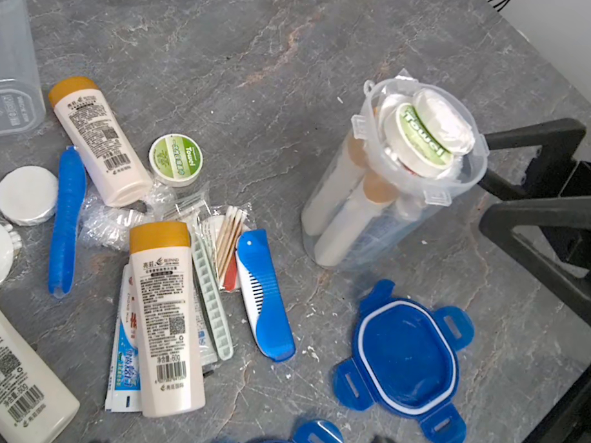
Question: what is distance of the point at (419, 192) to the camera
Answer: 10.2 inches

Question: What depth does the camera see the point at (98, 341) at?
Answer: 11.3 inches

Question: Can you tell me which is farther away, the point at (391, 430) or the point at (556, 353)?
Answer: the point at (556, 353)

